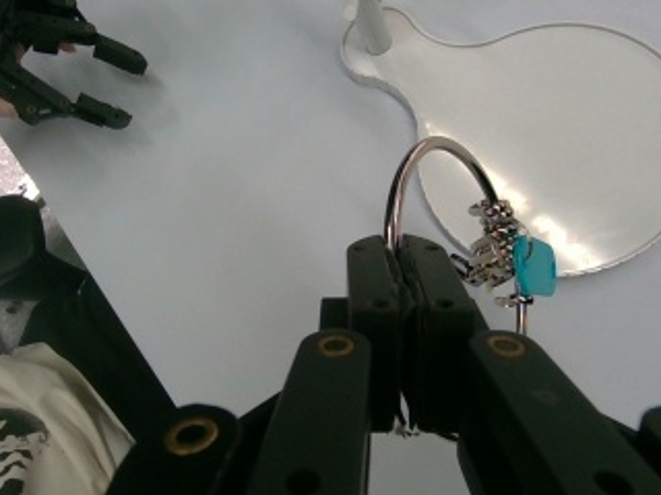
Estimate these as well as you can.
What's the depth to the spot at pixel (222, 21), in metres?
0.394
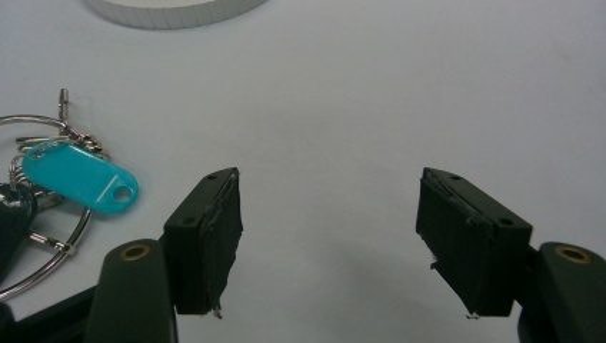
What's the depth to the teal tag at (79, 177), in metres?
0.138
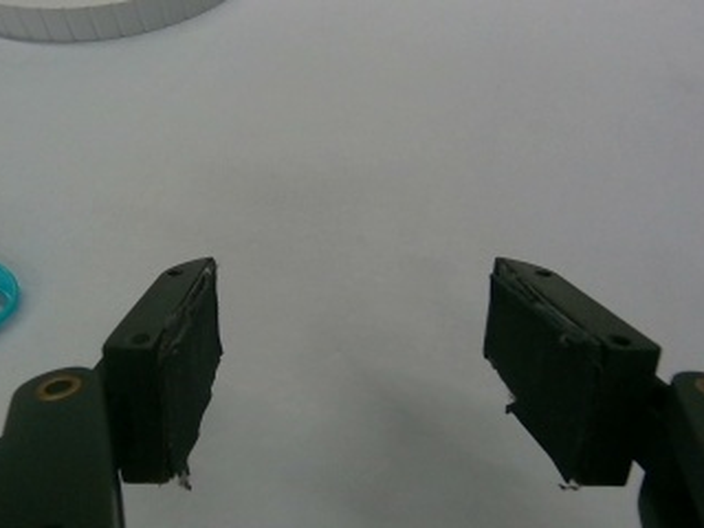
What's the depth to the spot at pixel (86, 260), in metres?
0.147
